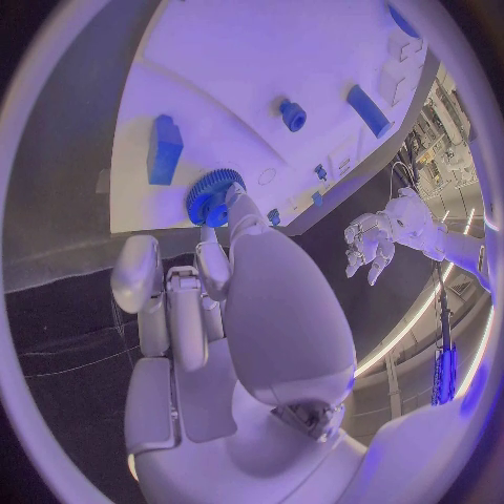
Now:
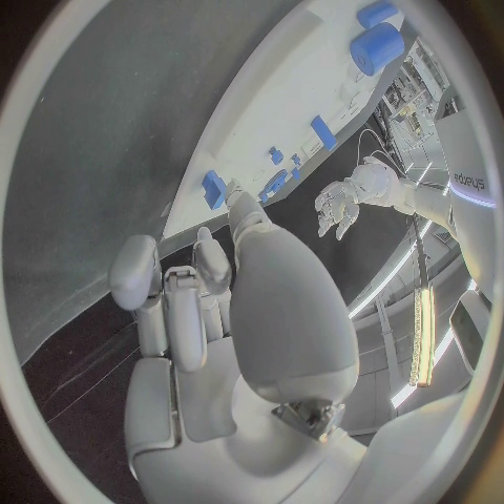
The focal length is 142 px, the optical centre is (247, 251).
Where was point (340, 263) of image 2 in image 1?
[355, 313]
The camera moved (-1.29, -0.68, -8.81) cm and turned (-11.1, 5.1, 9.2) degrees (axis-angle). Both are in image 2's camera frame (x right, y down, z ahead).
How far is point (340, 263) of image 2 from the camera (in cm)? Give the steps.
Match in image 1: (355, 313)
Lens distortion: too large to triangulate
Estimated depth ≈ 114.2 cm
